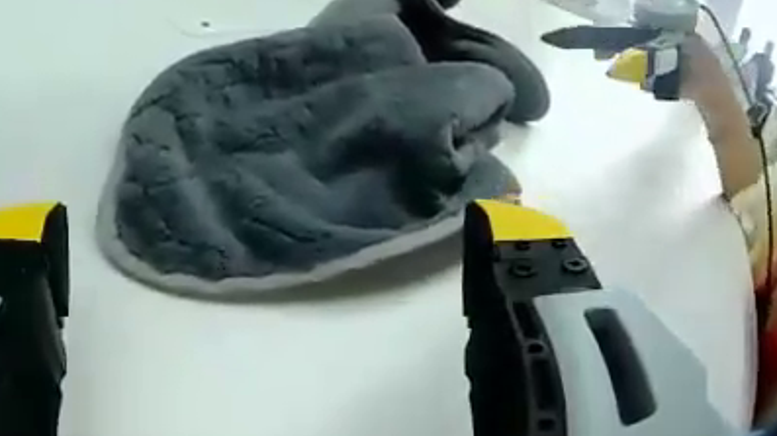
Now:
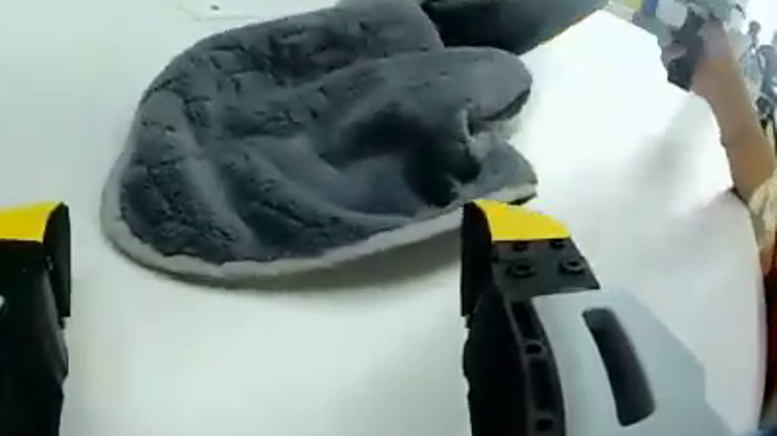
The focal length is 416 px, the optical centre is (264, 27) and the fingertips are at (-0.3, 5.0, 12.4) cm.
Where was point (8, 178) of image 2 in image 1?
[3, 193]
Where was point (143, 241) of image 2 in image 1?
[141, 259]
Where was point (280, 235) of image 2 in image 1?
[272, 251]
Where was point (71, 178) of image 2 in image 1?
[65, 194]
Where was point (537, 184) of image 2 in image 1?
[521, 193]
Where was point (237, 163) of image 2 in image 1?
[229, 180]
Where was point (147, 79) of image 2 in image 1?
[136, 93]
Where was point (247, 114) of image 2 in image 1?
[237, 130]
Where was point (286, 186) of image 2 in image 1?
[276, 202]
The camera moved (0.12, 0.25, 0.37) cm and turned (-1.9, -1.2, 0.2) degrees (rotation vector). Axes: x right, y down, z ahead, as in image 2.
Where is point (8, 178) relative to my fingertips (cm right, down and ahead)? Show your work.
Same point in image 1: (3, 193)
Lens distortion: too large to triangulate
Estimated depth ≈ 15.3 cm
Right of the camera ≈ -11.5 cm
Down from the camera ≈ 6.9 cm
Offset = (right, down, depth) − fingertips = (-11.5, 6.9, 15.3) − (-0.3, 5.0, 12.4) = (-11.2, 1.9, 2.9) cm
Between the fingers? no
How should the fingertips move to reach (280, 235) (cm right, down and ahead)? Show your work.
Same point in image 1: (272, 251)
Lens distortion: too large to triangulate
Estimated depth ≈ 14.7 cm
Right of the camera ≈ 0.7 cm
Down from the camera ≈ 8.1 cm
Offset = (right, down, depth) − fingertips = (0.7, 8.1, 14.7) − (-0.3, 5.0, 12.4) = (1.0, 3.1, 2.3) cm
Between the fingers? no
